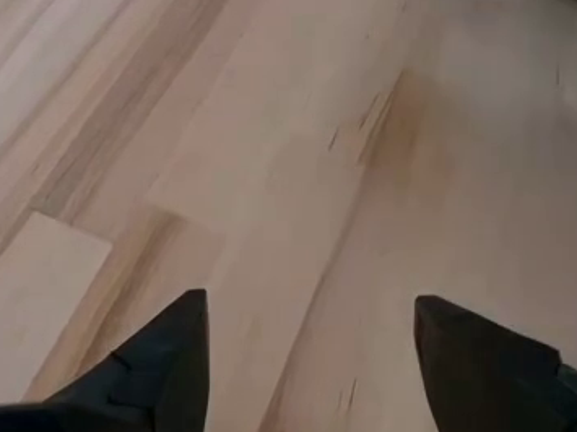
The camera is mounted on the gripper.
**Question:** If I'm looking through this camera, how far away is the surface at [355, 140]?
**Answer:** 0.281 meters

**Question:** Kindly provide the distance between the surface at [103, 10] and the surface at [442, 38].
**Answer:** 0.200 meters

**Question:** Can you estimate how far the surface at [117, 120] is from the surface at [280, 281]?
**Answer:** 0.118 meters

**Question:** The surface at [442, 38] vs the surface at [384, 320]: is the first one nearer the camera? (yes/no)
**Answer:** no

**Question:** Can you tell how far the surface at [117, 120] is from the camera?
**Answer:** 0.271 meters

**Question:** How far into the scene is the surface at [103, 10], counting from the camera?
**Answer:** 0.302 meters

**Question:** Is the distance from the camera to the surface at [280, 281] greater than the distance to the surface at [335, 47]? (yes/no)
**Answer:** no

